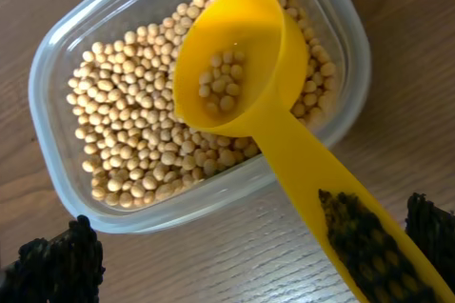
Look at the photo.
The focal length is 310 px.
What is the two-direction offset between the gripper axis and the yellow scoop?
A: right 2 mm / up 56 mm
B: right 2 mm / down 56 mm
A
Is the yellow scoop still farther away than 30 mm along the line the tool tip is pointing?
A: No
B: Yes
B
